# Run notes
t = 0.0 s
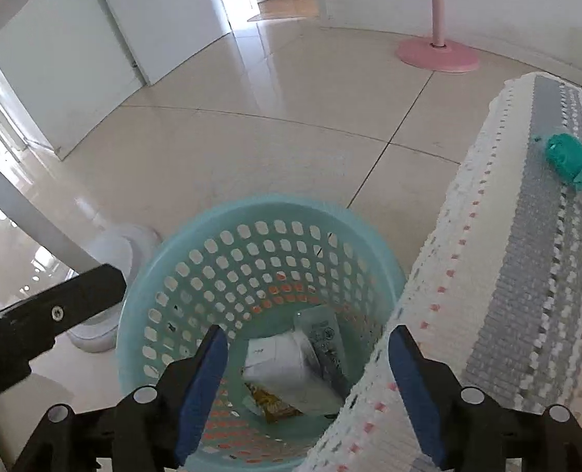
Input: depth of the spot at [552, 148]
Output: 180 millimetres or so.
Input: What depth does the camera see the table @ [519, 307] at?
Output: Roughly 145 millimetres.
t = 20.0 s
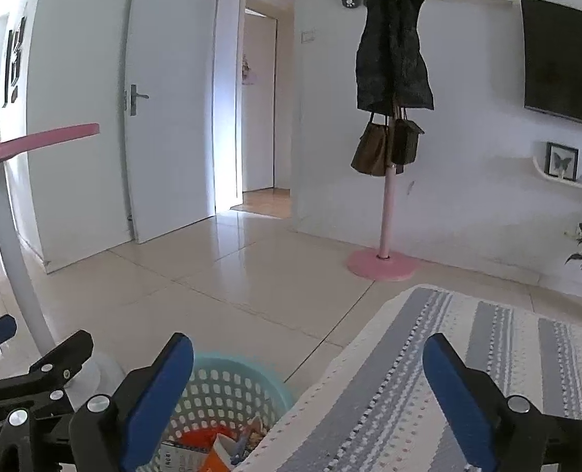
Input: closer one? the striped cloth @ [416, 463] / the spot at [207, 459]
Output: The striped cloth @ [416, 463], it seems.
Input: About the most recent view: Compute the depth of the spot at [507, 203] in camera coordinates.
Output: 1352 millimetres.
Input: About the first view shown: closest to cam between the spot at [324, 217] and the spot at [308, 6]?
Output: That would be the spot at [324, 217].
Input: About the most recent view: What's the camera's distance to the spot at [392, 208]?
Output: 1493 millimetres from the camera.
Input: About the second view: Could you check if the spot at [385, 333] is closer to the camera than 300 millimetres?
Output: no
